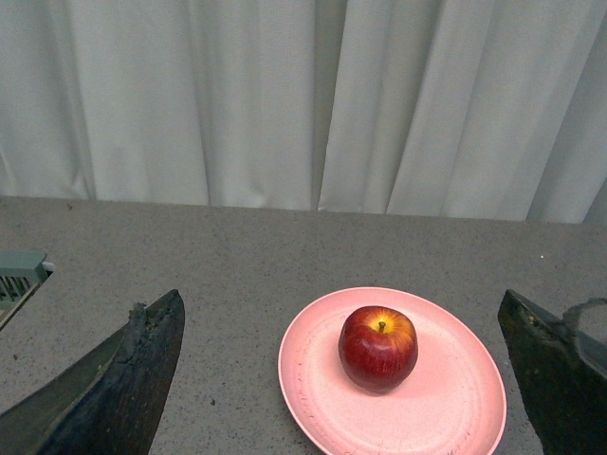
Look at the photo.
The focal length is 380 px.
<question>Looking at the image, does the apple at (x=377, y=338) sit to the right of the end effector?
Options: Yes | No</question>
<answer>Yes</answer>
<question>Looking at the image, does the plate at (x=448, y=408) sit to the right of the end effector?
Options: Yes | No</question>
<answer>Yes</answer>
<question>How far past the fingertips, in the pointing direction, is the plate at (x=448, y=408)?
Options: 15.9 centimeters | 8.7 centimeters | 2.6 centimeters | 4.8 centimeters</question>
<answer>15.9 centimeters</answer>
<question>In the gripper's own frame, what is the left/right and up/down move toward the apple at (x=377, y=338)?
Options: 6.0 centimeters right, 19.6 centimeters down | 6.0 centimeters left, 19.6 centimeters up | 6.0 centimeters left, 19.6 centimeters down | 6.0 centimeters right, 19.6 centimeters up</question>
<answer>6.0 centimeters right, 19.6 centimeters down</answer>
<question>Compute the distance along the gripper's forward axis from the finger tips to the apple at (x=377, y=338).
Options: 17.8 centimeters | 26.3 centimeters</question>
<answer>17.8 centimeters</answer>
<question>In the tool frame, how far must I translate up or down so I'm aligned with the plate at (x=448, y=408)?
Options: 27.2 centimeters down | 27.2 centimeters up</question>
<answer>27.2 centimeters down</answer>
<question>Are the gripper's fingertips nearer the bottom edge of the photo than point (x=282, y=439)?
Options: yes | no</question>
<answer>no</answer>
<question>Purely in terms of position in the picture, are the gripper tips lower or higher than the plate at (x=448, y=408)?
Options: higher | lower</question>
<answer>higher</answer>
